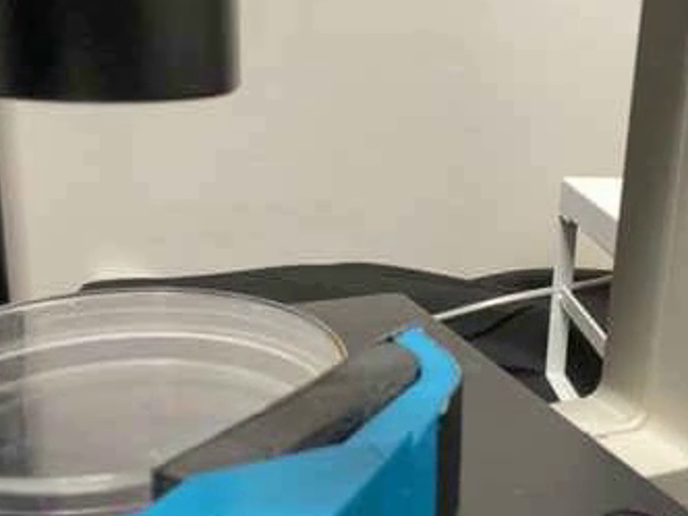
Question: What distance separates pixel 86,23 from the camera? In meters, please.
Answer: 0.133

Question: how far apart pixel 86,23 and pixel 384,81
In meters, please.
Answer: 0.839

Question: What distance separates pixel 604,485 from the camera? In meters, please.
Answer: 0.191

